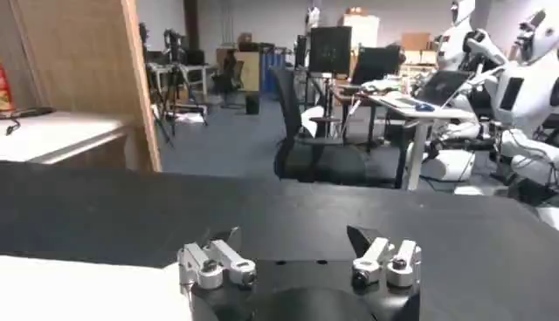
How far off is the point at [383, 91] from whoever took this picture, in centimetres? 199
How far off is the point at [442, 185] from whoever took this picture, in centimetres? 250
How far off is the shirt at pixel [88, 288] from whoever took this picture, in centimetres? 32
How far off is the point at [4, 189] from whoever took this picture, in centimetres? 55
